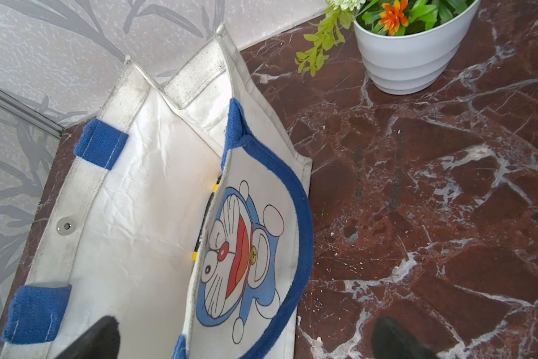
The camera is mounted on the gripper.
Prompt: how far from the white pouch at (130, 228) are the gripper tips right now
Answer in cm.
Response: 22.8 cm.

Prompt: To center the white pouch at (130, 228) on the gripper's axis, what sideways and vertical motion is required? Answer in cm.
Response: 12.7 cm left, 8.4 cm down.

